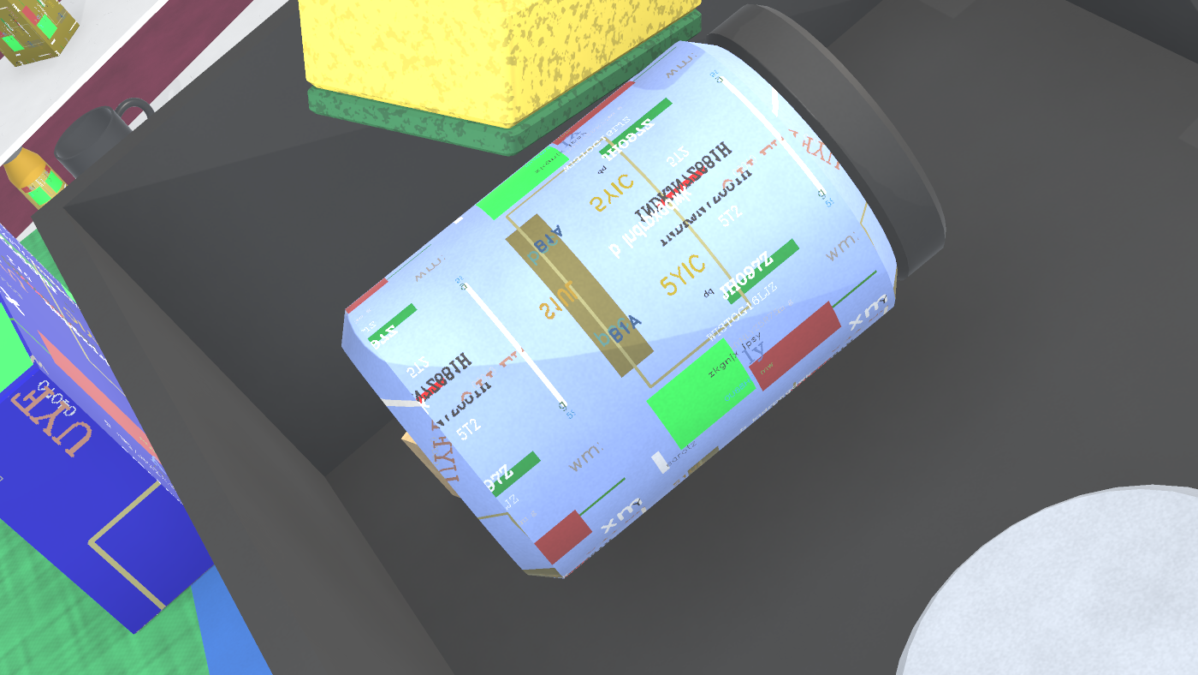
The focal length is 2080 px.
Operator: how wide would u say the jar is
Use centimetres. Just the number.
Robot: 7.8
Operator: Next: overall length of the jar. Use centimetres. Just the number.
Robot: 12.5
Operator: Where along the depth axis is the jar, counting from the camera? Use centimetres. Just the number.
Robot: 44.9
